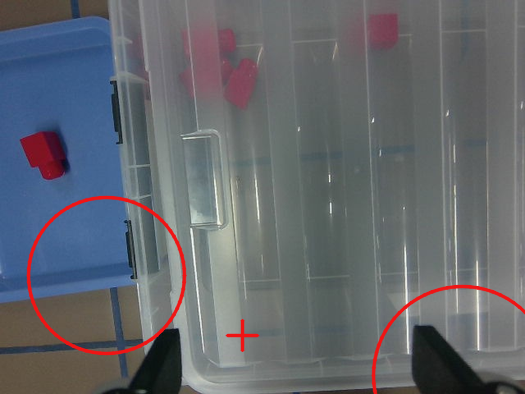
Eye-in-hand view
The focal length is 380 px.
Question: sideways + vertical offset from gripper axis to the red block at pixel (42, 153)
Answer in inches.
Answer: Left by 11.3 inches, then up by 3.1 inches

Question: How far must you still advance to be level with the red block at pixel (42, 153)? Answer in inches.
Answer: About 12.4 inches

